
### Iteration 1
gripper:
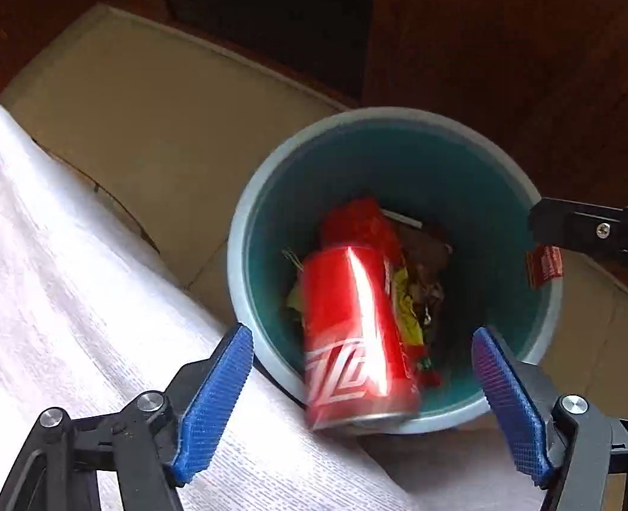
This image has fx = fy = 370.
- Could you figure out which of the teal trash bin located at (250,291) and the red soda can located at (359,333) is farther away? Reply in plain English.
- My answer is the teal trash bin.

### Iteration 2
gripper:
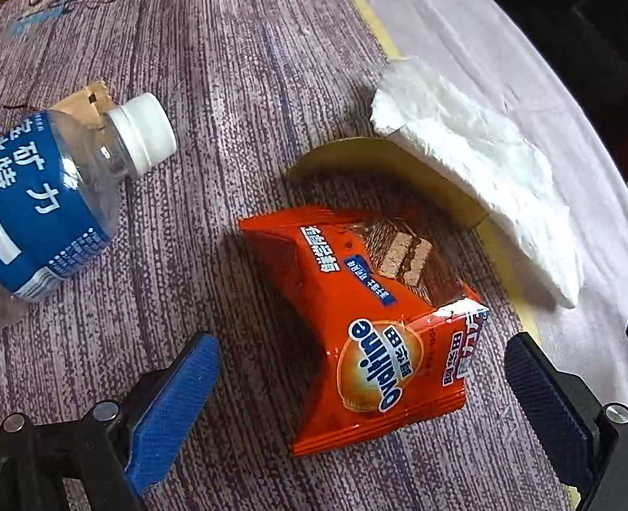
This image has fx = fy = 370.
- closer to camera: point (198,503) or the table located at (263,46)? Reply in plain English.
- That's point (198,503).
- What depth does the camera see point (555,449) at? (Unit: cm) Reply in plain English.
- Close to 6.6 cm.
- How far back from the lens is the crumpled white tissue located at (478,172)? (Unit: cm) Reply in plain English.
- Approximately 14.0 cm.

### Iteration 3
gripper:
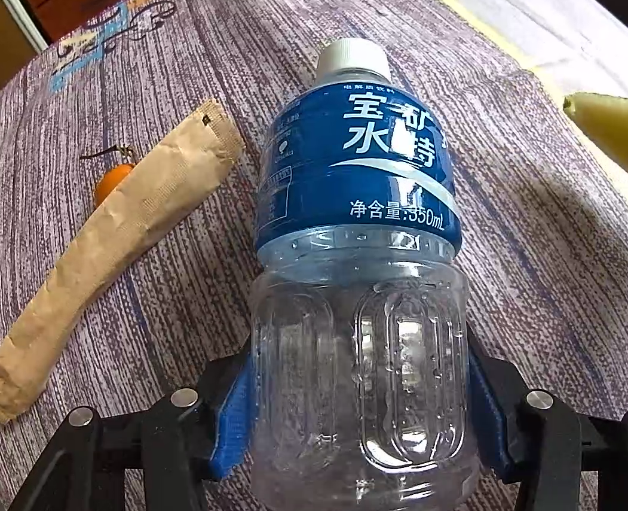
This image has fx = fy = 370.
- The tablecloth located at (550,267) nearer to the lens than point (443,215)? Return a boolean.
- false
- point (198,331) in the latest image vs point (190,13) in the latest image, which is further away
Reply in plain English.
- Looks like point (190,13) in the latest image.
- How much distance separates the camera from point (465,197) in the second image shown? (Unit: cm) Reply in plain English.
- 15.1 cm from the camera.

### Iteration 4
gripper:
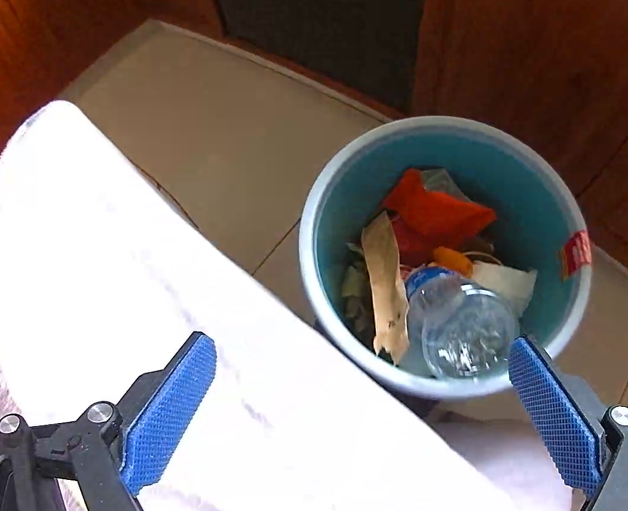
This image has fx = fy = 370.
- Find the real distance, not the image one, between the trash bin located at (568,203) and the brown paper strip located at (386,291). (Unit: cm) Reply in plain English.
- ~18.0 cm
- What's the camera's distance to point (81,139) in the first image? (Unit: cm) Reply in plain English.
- Somewhere near 78.7 cm.
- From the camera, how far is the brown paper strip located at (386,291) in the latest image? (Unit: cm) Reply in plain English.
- It's 31.6 cm away.
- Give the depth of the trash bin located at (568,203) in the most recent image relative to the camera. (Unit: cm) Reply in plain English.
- I'd say 25.6 cm.
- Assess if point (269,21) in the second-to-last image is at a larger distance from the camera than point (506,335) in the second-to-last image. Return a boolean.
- true
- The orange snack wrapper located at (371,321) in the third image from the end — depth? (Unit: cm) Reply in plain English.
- Somewhere near 10.9 cm.
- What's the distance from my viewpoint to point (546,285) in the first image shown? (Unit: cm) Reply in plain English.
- Depth: 23.4 cm.
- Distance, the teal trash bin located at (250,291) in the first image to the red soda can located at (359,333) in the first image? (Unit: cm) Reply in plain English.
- About 8.0 cm, straight-line.
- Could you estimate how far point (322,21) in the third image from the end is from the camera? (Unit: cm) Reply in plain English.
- 22.7 cm or so.
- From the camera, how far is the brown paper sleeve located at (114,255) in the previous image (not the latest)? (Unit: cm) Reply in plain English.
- Roughly 14.2 cm.
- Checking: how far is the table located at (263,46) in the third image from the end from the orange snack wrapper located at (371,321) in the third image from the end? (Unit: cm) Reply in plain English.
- I get 18.5 cm.
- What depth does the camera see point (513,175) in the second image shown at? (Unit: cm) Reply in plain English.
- 19.4 cm from the camera.
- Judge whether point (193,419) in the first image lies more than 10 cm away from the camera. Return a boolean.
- false
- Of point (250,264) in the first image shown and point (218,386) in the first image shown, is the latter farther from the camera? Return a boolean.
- false
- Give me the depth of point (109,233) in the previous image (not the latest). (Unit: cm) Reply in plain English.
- The camera is 13.7 cm from point (109,233) in the previous image (not the latest).
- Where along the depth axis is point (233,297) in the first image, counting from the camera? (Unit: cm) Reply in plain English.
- Around 22.6 cm.
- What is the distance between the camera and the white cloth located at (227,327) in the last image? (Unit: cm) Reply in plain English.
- The camera is 19.4 cm from the white cloth located at (227,327) in the last image.
